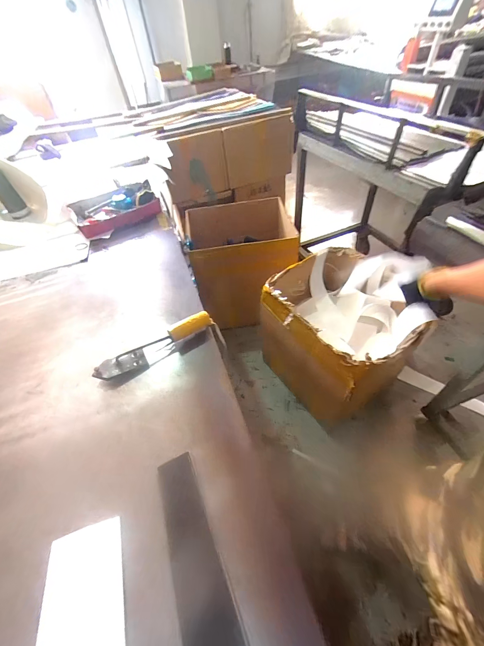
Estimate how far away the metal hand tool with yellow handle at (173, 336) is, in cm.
61.8
